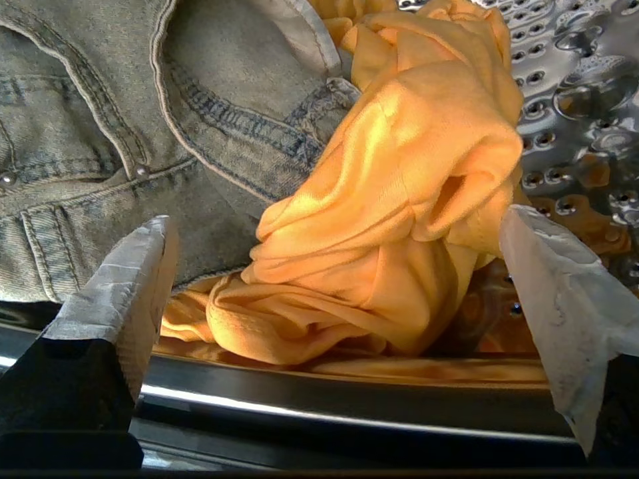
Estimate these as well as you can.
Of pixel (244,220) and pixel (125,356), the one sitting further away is pixel (244,220).
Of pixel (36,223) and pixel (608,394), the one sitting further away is pixel (36,223).
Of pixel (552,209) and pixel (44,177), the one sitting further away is pixel (552,209).
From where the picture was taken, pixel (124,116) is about nineteen centimetres away.
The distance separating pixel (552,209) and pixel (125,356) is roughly twenty-one centimetres.
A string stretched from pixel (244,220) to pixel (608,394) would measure fourteen centimetres.
